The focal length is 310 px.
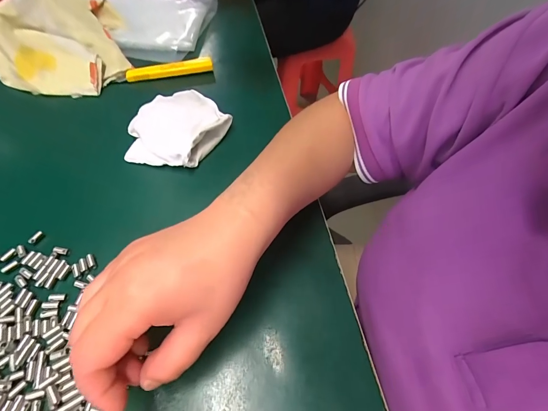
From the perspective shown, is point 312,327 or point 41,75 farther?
point 41,75

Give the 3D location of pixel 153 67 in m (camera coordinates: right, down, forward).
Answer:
(-0.160, -0.183, 0.406)

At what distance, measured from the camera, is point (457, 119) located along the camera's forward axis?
227 mm

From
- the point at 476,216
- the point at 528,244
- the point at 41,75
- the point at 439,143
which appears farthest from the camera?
the point at 41,75

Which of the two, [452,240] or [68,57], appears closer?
[452,240]

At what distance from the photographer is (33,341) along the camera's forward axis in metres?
0.225

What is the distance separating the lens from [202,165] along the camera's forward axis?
13.12 inches

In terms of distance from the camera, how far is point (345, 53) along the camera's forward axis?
124.6cm

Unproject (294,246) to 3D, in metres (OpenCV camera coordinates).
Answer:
(0.019, 0.037, 0.280)

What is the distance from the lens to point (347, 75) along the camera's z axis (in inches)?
54.61

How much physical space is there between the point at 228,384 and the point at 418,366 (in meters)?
0.135

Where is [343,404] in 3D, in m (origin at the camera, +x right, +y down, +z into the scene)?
(0.048, 0.138, 0.212)

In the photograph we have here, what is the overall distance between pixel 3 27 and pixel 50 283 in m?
0.343

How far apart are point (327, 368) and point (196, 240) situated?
13.6 cm

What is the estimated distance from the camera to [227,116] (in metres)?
0.347

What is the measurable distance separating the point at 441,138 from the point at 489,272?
0.341 ft

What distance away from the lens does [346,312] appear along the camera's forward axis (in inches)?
9.87

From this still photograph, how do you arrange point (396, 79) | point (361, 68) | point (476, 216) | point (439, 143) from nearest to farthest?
point (476, 216) < point (439, 143) < point (396, 79) < point (361, 68)

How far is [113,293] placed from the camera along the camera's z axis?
161 millimetres

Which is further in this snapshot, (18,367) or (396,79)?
(396,79)

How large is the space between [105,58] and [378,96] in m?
0.366

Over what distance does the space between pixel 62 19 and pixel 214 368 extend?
1.546 ft

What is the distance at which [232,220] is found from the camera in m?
0.198
